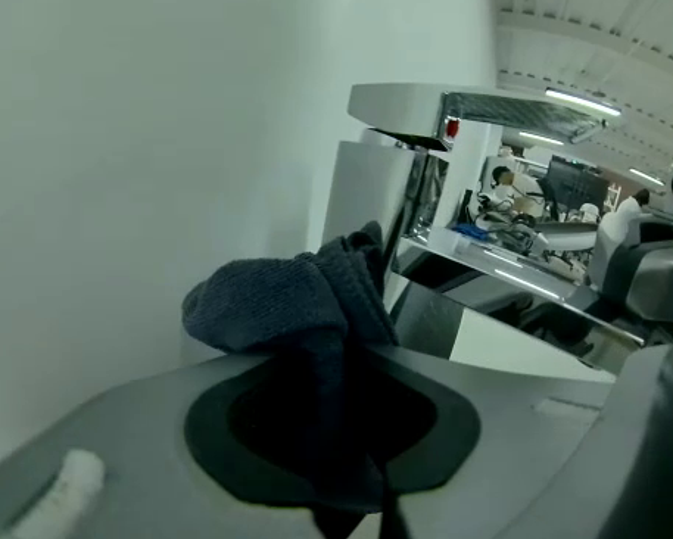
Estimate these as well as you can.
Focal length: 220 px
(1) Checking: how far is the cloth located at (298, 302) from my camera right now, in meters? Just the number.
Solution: 0.093
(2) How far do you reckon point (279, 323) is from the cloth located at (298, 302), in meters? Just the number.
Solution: 0.012
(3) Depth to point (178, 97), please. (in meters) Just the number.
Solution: 0.061
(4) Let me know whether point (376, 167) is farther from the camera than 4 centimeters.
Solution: Yep.
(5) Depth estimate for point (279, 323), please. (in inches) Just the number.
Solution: 3.6
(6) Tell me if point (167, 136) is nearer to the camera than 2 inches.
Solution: Nope.
